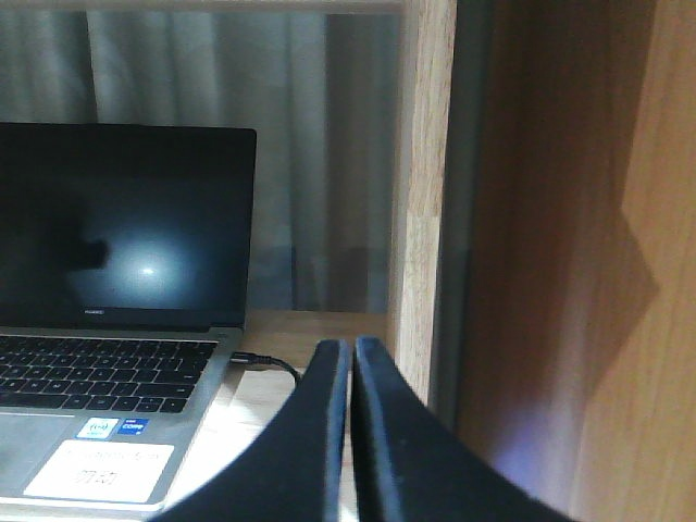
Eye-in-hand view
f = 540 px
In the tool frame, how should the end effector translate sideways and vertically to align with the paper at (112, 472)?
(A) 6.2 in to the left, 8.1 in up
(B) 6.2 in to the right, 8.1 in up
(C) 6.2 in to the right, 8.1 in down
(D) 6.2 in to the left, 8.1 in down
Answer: D
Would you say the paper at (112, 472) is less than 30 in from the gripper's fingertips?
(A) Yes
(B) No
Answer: A
